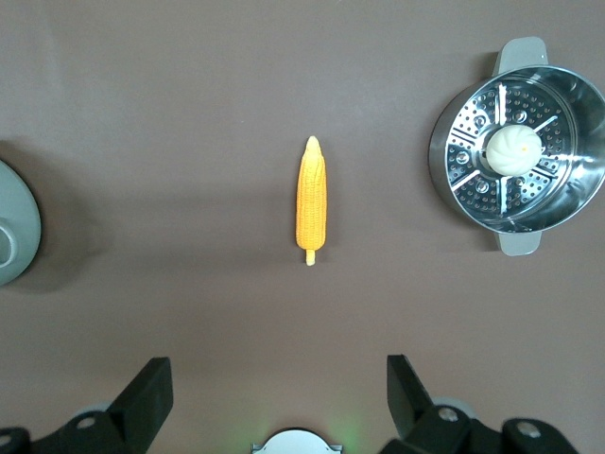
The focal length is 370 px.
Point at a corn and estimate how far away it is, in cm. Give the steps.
Position in the image: (312, 194)
Edge pixels: (309, 265), (314, 136)
Size in pixels = √((314 − 309)² + (265 − 136)²) = 129 px
Physical size ≈ 20.9 cm
Depth = focal length × physical size ÷ size in pixels = 370 × 20.9 ÷ 129 = 59.9 cm
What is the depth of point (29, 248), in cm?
58.5
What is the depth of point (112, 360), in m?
0.694
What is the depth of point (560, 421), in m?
0.700
